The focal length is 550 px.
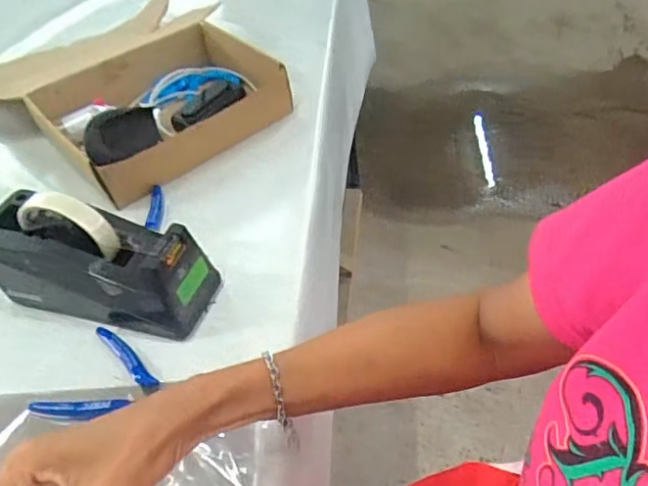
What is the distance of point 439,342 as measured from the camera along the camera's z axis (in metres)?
0.39

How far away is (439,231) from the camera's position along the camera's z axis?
1582mm

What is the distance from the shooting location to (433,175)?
5.593ft

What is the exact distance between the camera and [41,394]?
1.646 ft

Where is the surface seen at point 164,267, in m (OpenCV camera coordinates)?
(-0.133, 0.021, 0.481)

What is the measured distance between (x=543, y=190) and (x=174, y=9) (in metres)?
1.07

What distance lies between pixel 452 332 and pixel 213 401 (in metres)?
0.17

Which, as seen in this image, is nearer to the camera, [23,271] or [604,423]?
[604,423]

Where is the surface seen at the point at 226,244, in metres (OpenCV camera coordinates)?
(-0.102, 0.001, 0.600)

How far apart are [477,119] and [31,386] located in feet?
5.27

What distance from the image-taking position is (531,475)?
29.7cm

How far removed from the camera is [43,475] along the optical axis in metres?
0.30

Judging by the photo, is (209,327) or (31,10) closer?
(209,327)

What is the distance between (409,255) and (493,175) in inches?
16.92

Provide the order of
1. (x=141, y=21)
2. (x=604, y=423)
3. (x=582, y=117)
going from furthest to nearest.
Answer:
(x=582, y=117), (x=141, y=21), (x=604, y=423)

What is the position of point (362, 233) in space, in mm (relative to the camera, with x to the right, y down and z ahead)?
(114, -27, 1549)

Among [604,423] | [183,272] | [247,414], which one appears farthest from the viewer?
[183,272]

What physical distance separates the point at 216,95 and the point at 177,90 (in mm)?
87

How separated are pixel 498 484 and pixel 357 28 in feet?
3.23

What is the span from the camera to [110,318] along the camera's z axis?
537 mm

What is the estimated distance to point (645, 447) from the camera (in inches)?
8.98

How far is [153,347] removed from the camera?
0.52 meters
